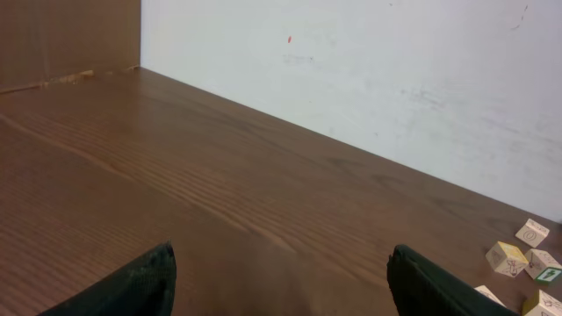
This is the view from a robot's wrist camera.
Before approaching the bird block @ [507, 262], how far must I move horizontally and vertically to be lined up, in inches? right by 11.8; down by 8.5
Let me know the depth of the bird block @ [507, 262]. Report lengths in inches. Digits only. 14.8
